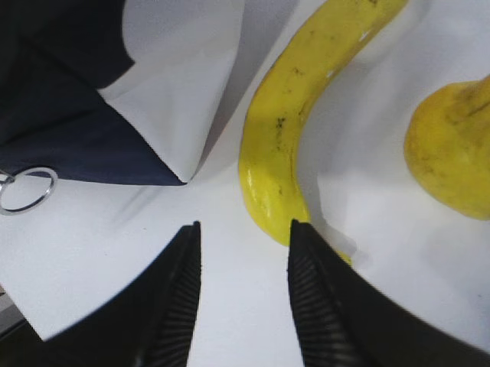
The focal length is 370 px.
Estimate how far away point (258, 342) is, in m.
0.218
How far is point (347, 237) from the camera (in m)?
0.224
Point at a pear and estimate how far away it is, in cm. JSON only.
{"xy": [452, 152], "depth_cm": 17.4}
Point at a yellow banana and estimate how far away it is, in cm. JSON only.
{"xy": [280, 130], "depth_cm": 20.0}
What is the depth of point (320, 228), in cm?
22.7
